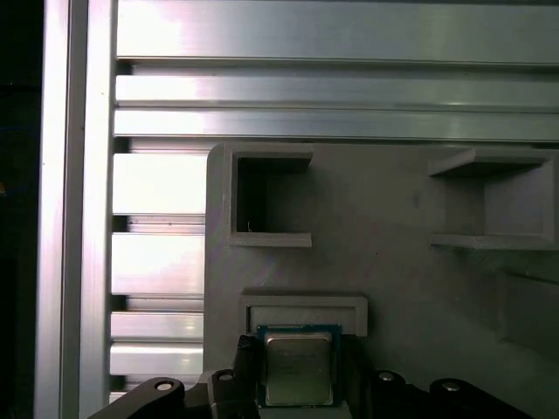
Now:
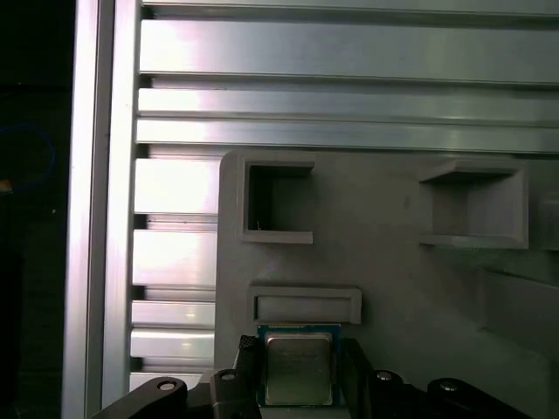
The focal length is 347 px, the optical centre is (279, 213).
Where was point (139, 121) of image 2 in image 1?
[117, 112]
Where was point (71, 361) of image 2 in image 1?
[43, 381]
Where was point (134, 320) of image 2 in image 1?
[113, 334]
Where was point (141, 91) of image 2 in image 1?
[118, 78]
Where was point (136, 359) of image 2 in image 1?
[117, 377]
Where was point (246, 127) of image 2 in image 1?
[237, 117]
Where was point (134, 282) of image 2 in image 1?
[113, 291]
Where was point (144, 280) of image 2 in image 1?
[125, 289]
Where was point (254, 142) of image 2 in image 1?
[245, 134]
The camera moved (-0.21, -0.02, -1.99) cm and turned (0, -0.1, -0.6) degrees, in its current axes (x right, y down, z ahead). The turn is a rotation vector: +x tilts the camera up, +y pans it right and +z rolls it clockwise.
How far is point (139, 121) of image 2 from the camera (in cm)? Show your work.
Same point in image 1: (117, 112)
Lens distortion: small
Corrected for the turn = (117, 112) rotated by (0, 0.1, 0.6) degrees = (119, 110)
Parallax in x = 119 - 139 = -20 px
Pixels from centre = 119 - 279 = -160 px
Depth = (focal length × move right - pixels from centre × move ahead) / parallax = (347 × (-0.21) - (-160) × (-1.99)) / (-20) = (-72.87 - 318.4) / (-20) = -391.27 / (-20) = 19.6 cm
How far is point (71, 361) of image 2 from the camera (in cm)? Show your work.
Same point in image 1: (43, 381)
Lens distortion: small
Corrected for the turn = (43, 381) rotated by (0, 0.1, 0.6) degrees = (42, 378)
Parallax in x = 42 - 71 = -29 px
Pixels from centre = 42 - 279 = -237 px
Depth = (focal length × move right - pixels from centre × move ahead) / parallax = (347 × (-0.21) - (-237) × (-1.99)) / (-29) = (-72.87 - 471.63) / (-29) = -544.5 / (-29) = 18.8 cm
